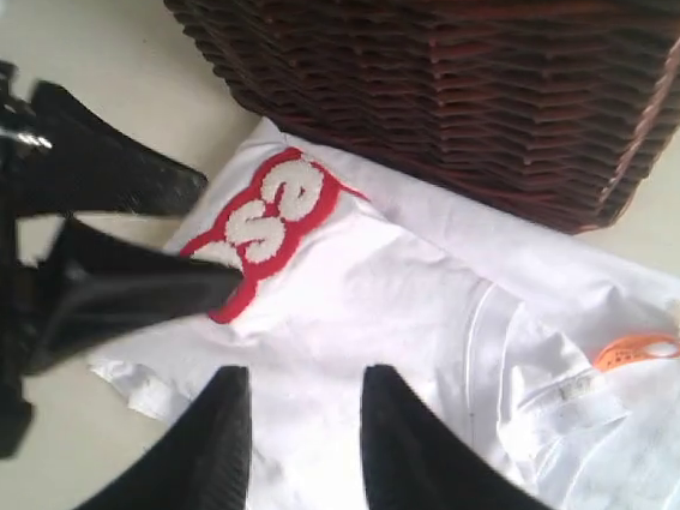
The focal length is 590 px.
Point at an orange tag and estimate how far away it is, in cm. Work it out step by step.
Position in the image: (653, 346)
Opposite edges: (597, 357), (677, 342)
Size in the image = √((677 - 597)² + (357 - 342)²) = 81 px
Real size ≈ 4.3 cm
Depth = focal length · real size / size in the image = 590 · 4.3 / 81 = 31.3 cm
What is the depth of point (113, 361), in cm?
42.1
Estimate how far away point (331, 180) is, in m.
0.37
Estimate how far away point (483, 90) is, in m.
0.26
